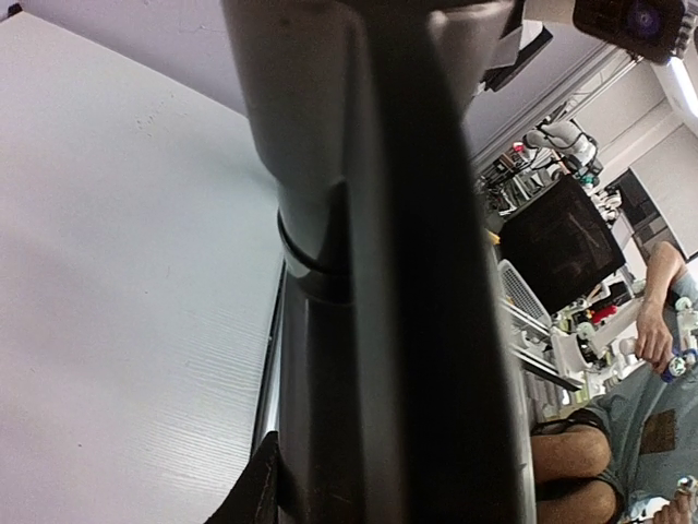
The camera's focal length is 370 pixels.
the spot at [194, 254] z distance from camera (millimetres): 459
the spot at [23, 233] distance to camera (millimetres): 322
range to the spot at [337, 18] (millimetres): 42
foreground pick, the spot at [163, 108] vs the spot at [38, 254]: spot at [38, 254]
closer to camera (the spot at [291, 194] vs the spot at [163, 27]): spot at [291, 194]
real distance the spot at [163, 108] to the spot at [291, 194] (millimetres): 621
